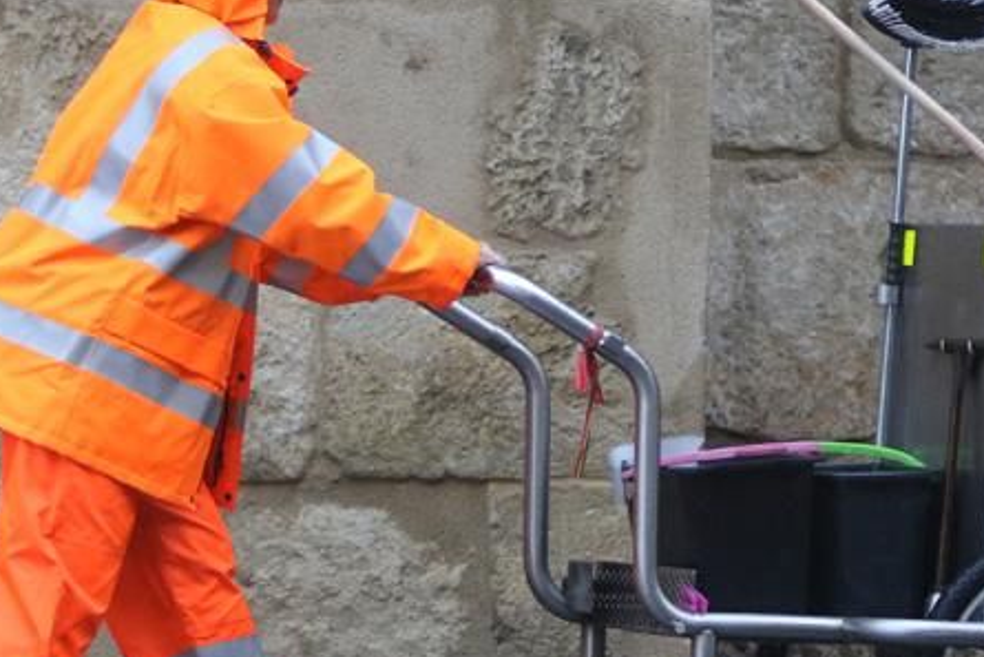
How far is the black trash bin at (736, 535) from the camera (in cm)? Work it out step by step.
Edges: (738, 458), (738, 612)
Real size: about 24.5 cm
Size in the image = 612 - 458 = 154 px
Focal length: about 7850 px
Depth = focal length * real size / size in the image = 7850 * 24.5 / 154 = 1248.9 cm
